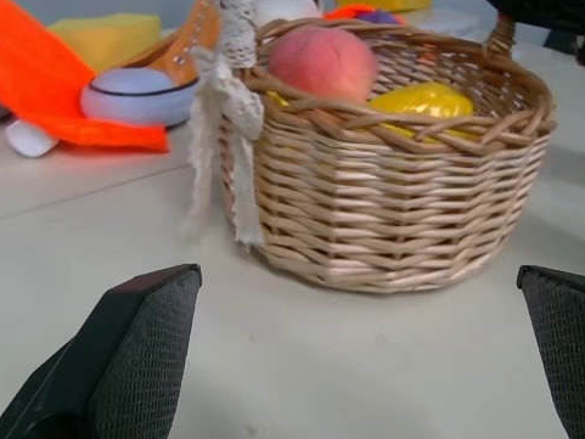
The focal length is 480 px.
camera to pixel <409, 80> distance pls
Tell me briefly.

About 14 inches from the camera.

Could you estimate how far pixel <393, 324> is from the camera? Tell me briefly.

Maybe 10 inches.

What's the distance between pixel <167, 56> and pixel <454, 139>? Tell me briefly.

It's about 12 inches.

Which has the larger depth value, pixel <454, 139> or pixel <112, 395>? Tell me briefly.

Pixel <454, 139>.

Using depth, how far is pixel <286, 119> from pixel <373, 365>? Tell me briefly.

Just about 5 inches.

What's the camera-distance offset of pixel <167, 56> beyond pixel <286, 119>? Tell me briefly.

Something like 9 inches.

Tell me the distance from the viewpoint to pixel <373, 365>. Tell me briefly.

9 inches or so.

